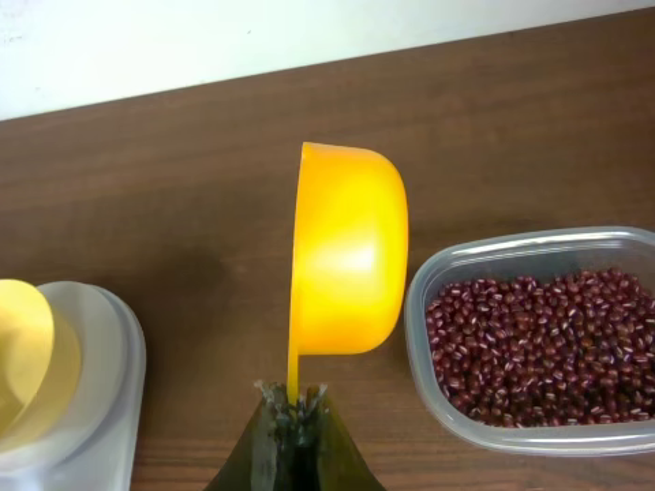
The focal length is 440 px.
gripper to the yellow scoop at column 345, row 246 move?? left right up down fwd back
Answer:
Move 0.9cm right, 3.2cm up and 1.3cm forward.
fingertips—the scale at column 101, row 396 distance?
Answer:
Looks like 26.0cm.
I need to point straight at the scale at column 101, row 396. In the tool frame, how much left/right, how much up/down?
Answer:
Move the gripper 13.9cm left and 15.0cm down.
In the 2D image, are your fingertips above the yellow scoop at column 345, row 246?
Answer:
No.
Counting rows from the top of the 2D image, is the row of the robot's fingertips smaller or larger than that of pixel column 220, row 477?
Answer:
The row number is smaller for the robot's fingertips.
